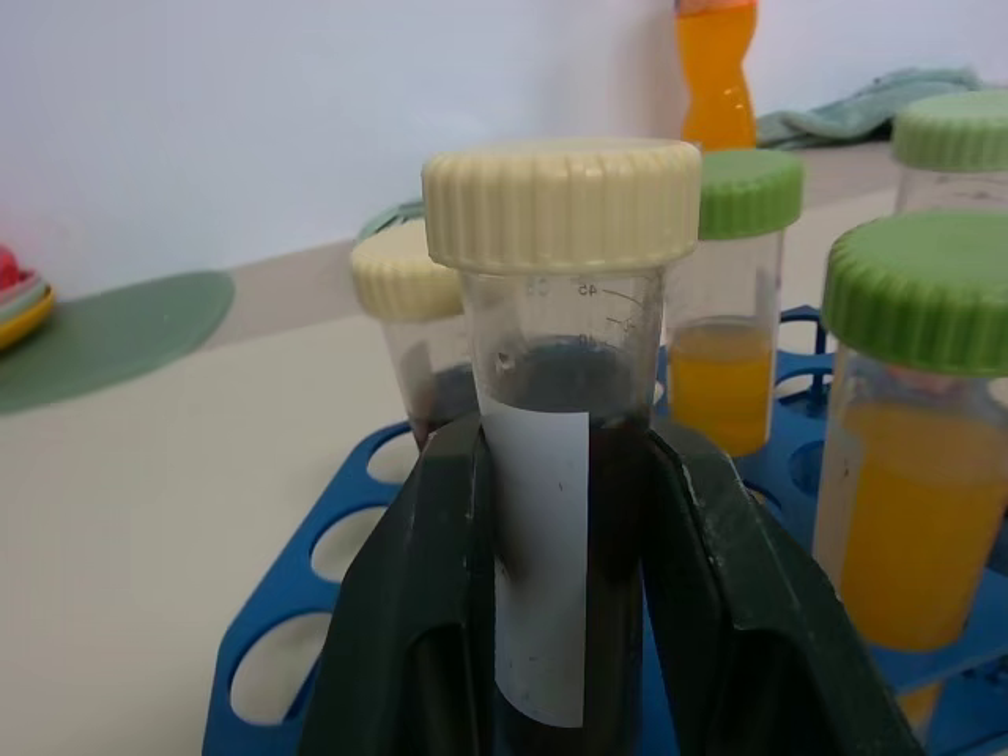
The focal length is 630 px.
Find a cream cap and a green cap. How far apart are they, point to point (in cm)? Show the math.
Cream cap: at (564, 205), depth ≈ 6.3 cm
Green cap: at (915, 298), depth ≈ 8.2 cm
Difference across the image ≈ 4.9 cm
Depth difference = 8.2 - 6.3 = 1.9 cm
Distance = √(difference across the image² + depth difference²) = √(4.9² + 1.9²) = 5.3 cm
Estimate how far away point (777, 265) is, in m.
0.142
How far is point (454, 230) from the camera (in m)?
0.069
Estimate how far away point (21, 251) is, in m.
0.508
